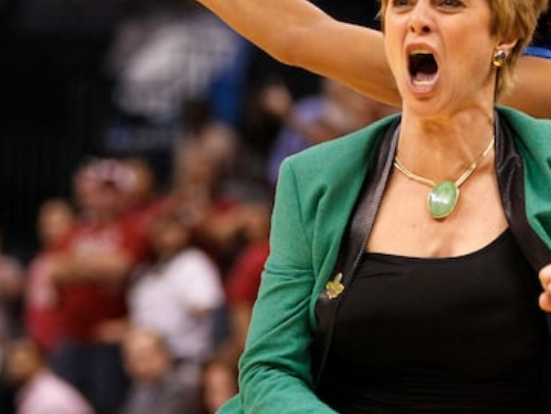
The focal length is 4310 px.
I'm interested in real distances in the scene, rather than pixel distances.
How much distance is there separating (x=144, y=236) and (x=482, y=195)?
53.9ft

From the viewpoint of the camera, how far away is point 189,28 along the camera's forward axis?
29666 millimetres

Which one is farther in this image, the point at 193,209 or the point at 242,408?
the point at 193,209

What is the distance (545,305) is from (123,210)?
17815 mm

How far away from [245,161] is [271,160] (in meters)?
0.23

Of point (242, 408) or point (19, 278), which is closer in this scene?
point (242, 408)

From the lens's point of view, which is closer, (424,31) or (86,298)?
(424,31)

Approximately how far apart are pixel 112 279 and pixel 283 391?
16314 mm

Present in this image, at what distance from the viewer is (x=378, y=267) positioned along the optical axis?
6.60m

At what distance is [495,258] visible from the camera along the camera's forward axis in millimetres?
6561

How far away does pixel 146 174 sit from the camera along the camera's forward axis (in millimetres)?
24250

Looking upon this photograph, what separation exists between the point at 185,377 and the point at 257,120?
6.65 metres

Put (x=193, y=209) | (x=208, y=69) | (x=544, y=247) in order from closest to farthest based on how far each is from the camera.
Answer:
(x=544, y=247)
(x=193, y=209)
(x=208, y=69)

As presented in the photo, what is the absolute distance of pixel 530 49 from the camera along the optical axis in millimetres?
7464

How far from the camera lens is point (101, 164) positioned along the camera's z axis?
24091mm

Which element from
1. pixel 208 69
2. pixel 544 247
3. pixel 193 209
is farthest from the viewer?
pixel 208 69

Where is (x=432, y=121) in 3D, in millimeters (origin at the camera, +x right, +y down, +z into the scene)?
(244, -132, 6724)

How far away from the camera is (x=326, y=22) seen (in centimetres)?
760

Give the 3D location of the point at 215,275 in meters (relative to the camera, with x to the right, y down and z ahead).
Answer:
(-0.31, 0.34, 21.81)

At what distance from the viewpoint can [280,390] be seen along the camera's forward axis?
21.3 ft

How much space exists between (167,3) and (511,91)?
23.1m

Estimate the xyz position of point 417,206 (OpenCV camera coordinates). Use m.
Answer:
(0.22, 0.00, 6.72)

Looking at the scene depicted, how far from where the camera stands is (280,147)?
24.5m
